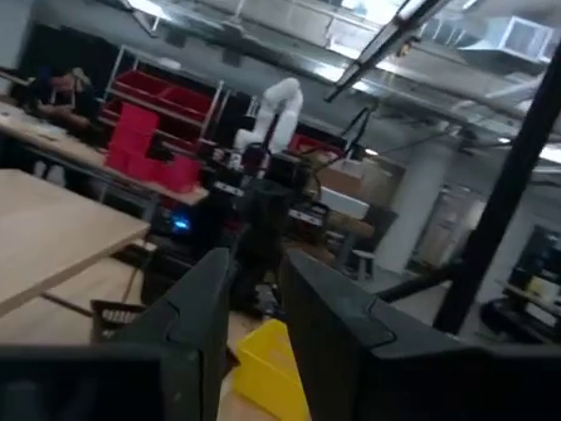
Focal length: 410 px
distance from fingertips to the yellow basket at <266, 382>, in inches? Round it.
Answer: ~17 in
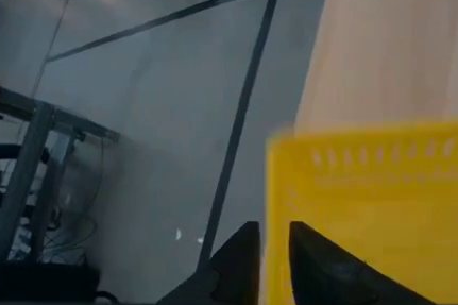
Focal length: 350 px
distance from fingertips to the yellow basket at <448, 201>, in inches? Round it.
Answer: ~5 in
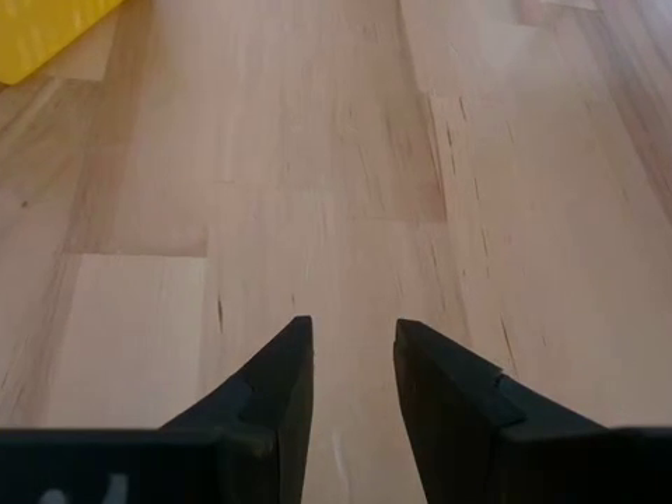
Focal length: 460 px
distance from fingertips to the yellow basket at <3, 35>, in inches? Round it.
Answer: ~6 in
